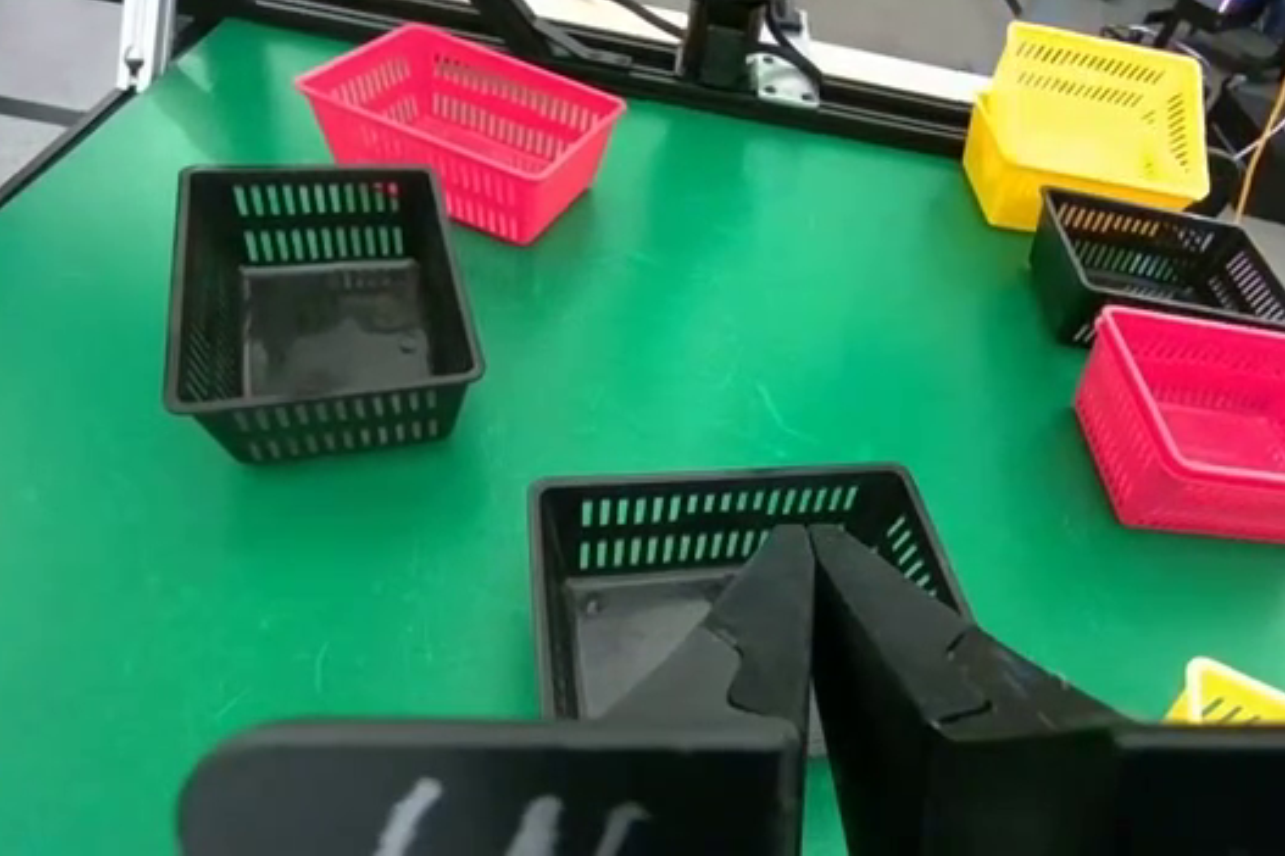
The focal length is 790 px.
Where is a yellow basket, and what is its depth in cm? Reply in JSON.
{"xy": [1083, 125], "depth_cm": 61.0}
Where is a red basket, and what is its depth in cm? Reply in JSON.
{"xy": [1252, 442], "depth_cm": 44.9}
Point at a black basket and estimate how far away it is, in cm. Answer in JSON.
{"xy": [325, 364], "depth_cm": 35.7}
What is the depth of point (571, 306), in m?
0.423
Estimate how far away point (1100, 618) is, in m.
0.357
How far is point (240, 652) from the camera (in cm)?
27.1
